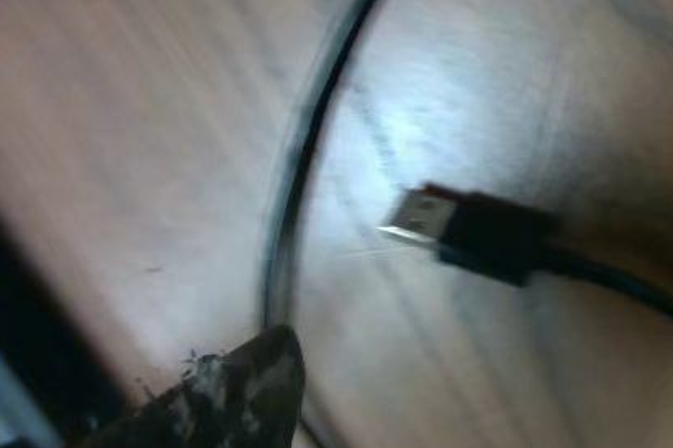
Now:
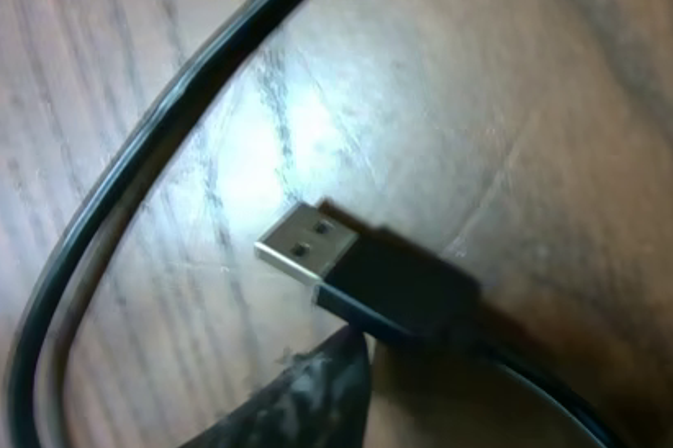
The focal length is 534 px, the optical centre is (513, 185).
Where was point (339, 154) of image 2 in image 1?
[425, 144]
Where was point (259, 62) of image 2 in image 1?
[344, 92]
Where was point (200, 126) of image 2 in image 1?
[320, 152]
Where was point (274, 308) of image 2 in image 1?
[413, 272]
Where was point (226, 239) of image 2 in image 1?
[365, 230]
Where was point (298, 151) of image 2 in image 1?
[396, 150]
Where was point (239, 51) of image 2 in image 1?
[326, 89]
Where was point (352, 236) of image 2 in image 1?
[452, 204]
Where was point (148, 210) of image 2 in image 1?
[304, 222]
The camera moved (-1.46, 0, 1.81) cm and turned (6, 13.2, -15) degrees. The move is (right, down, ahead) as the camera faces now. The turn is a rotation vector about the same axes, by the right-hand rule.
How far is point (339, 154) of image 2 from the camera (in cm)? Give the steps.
Same point in image 1: (425, 144)
Lens distortion: small
Without the rotation = (425, 144) rotated by (-6, -13.2, 15) degrees = (301, 159)
Disparity in x = 301 - 339 = -38 px
Pixels from centre = 301 - 513 = -212 px
Depth = (focal length · move right - pixels from centre · move ahead) / disparity = (534 · (-1.46) - (-212) · 1.81) / (-38) = (-779.64 - (-383.72)) / (-38) = -395.92 / (-38) = 10.4 cm
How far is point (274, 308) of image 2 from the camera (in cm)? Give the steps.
Same point in image 1: (413, 272)
Lens distortion: small
Without the rotation = (413, 272) rotated by (-6, -13.2, 15) degrees = (245, 290)
Disparity in x = 245 - 274 = -29 px
Pixels from centre = 245 - 513 = -268 px
Depth = (focal length · move right - pixels from centre · move ahead) / disparity = (534 · (-1.46) - (-268) · 1.81) / (-29) = (-779.64 - (-485.08)) / (-29) = -294.56 / (-29) = 10.2 cm
